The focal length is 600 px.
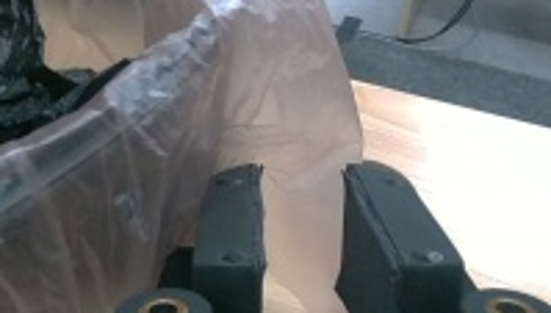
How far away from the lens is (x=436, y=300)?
74 millimetres

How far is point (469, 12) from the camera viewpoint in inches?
66.28

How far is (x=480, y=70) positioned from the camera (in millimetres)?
1483

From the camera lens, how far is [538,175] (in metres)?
0.291

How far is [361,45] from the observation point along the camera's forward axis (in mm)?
1552

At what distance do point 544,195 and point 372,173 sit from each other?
0.696ft

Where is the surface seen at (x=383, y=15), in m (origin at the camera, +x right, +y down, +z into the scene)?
(0.291, -0.381, 1.657)

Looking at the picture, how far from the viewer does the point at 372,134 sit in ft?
1.012

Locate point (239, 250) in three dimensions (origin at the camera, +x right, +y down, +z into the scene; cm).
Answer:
(-0.5, 1.2, 7.9)

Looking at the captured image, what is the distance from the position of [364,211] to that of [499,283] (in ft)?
0.589

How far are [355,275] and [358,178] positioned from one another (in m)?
0.016

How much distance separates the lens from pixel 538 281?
0.246 m

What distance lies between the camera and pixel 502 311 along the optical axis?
0.233 ft

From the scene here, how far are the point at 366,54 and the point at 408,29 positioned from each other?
0.465 feet

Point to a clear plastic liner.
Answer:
[125, 126]
